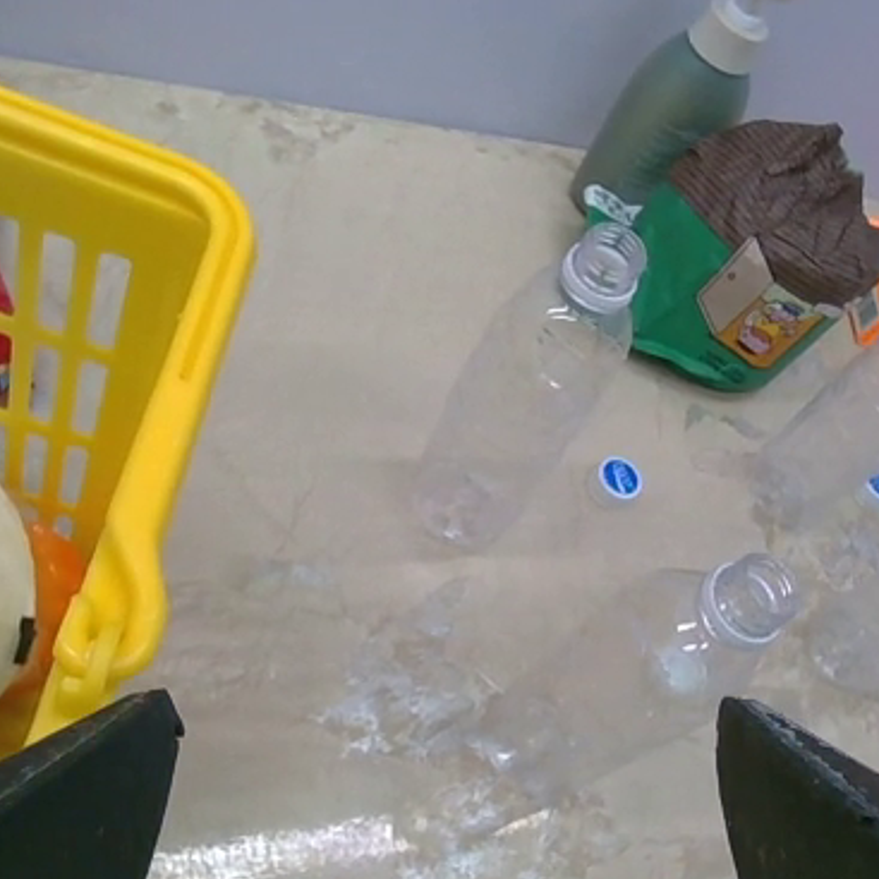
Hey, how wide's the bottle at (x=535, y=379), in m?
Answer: 0.058 metres
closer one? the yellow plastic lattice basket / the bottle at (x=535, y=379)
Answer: the yellow plastic lattice basket
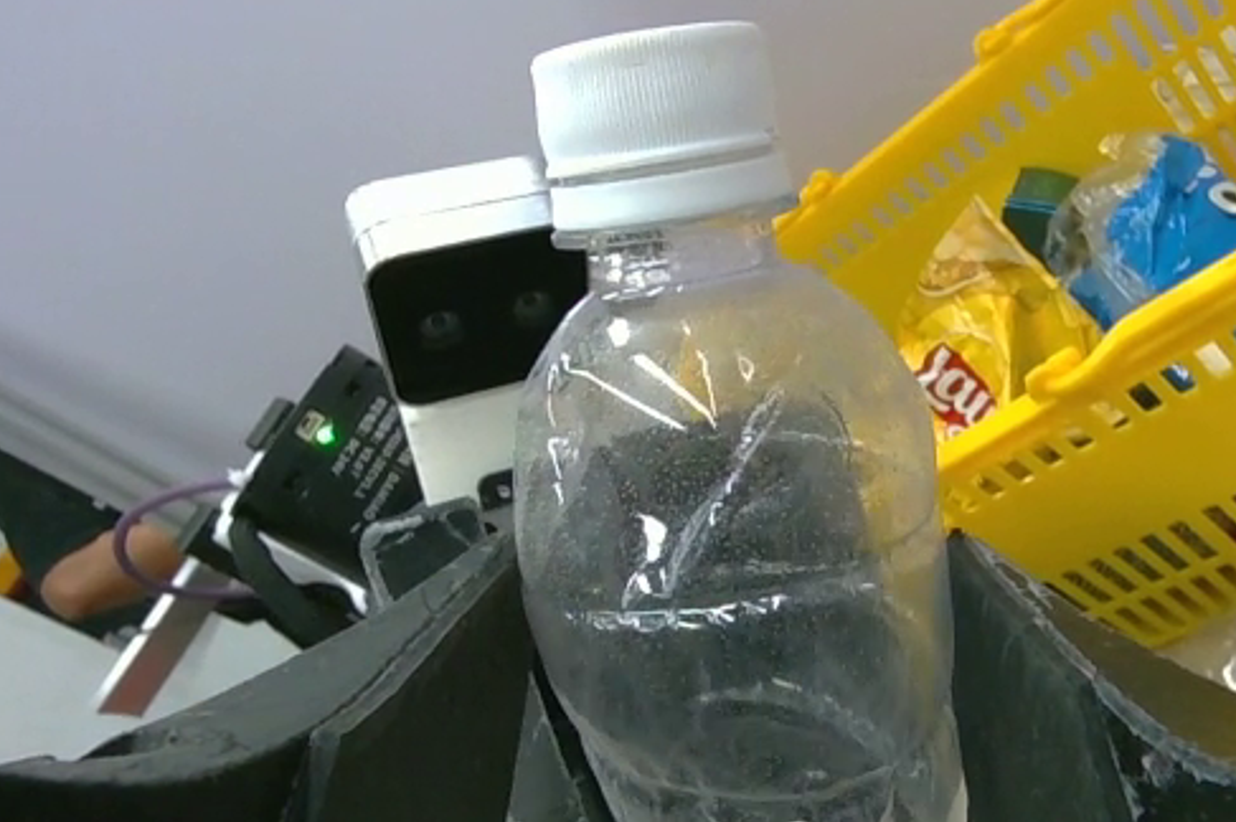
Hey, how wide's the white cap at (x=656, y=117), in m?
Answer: 0.028 metres
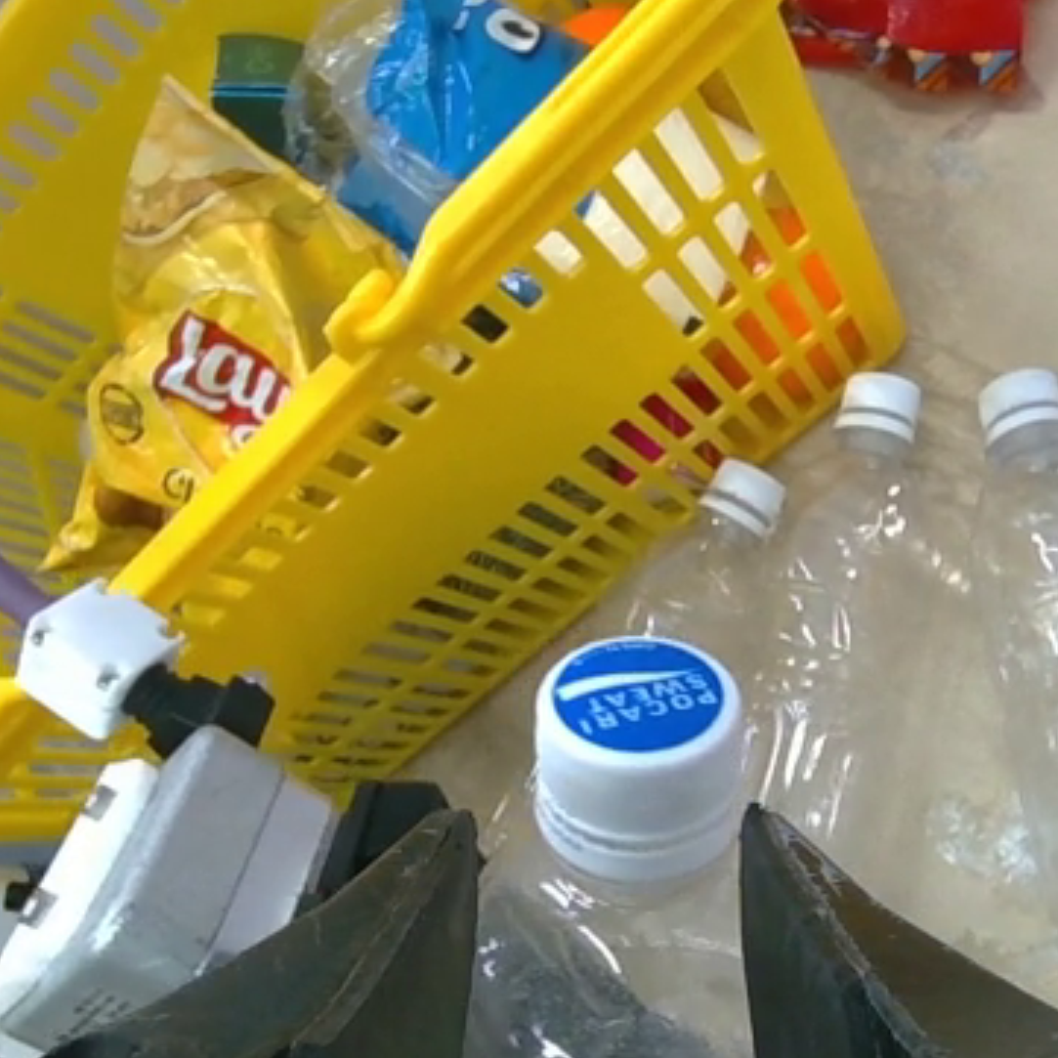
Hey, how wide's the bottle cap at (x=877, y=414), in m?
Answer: 0.029 metres
